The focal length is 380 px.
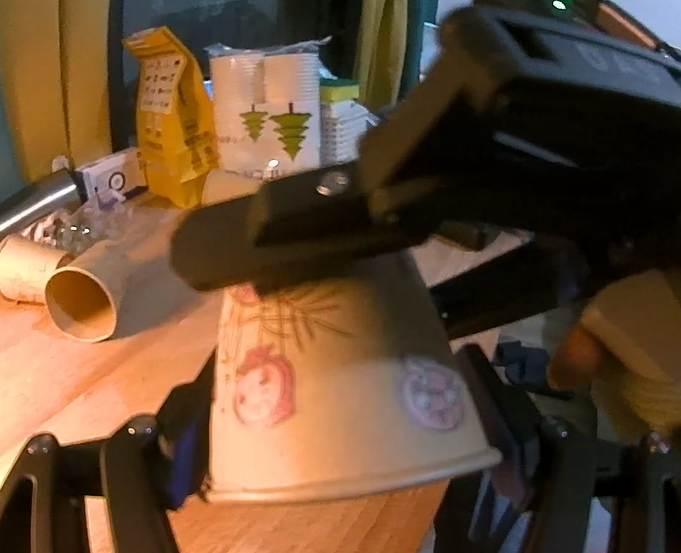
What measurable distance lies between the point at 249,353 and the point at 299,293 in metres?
0.02

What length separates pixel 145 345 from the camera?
0.28m

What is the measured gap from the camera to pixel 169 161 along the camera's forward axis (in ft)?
1.57

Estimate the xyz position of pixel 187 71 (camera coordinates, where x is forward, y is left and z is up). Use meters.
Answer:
(0.428, 0.208, 0.273)

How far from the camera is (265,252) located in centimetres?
7.3

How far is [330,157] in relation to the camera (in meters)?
0.53

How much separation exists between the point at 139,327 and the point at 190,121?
32.0cm

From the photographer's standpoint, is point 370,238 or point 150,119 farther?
point 150,119

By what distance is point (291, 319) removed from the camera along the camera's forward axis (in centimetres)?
8.8

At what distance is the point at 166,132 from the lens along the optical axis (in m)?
0.46

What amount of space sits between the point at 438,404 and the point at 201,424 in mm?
55

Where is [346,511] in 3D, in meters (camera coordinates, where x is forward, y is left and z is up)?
(0.184, -0.003, -0.132)

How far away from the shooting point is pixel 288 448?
2.67 inches

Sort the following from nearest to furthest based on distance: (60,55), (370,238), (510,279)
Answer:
(370,238), (510,279), (60,55)

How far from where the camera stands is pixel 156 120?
1.529 ft

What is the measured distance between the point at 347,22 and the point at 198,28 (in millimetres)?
549

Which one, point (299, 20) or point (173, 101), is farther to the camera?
point (299, 20)

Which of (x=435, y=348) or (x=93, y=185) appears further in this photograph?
(x=93, y=185)

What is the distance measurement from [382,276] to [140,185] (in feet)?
1.94

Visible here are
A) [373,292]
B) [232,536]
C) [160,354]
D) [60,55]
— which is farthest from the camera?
[60,55]

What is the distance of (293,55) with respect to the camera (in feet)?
1.33

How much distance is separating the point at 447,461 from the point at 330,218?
0.05 meters

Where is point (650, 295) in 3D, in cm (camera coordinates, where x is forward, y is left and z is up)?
(7.7, -8.3, -0.7)
